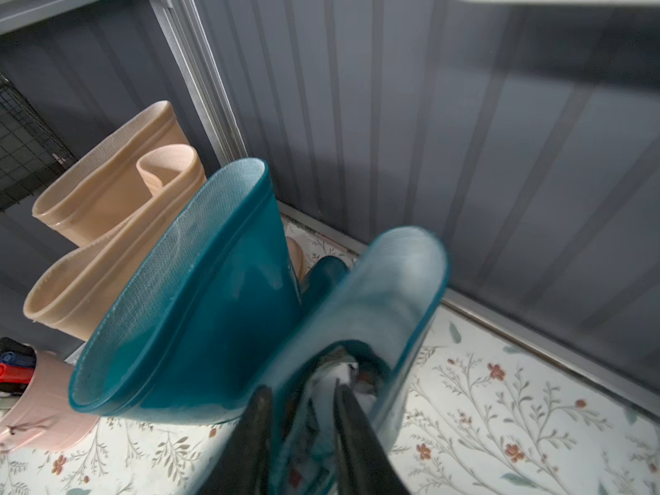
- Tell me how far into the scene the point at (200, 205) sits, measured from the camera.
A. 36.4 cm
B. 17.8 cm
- B
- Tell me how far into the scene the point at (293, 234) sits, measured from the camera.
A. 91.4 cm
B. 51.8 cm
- B
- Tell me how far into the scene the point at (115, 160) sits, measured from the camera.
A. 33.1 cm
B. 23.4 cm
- B
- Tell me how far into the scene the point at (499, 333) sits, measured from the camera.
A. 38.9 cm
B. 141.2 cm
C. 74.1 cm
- A
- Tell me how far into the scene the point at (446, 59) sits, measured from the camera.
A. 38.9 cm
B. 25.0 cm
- B
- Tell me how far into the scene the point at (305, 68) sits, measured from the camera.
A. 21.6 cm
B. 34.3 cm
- B
